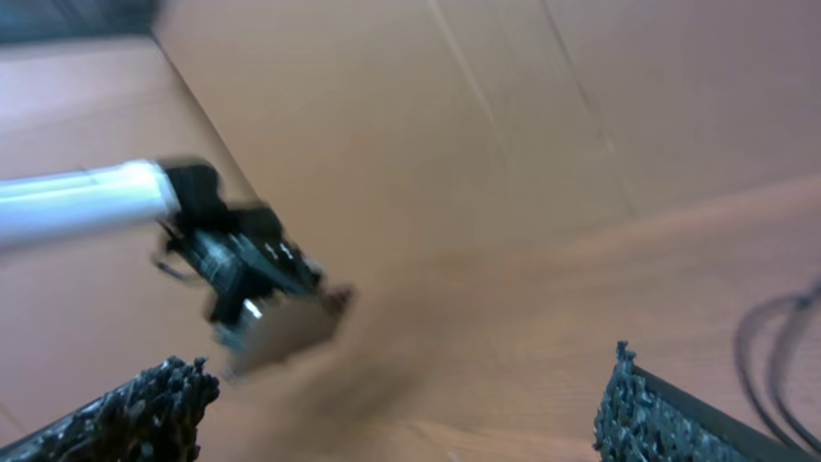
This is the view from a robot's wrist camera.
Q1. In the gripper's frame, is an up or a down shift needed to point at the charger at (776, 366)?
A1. down

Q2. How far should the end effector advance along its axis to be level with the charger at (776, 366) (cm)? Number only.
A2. 16.0

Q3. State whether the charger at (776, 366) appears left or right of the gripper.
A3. right

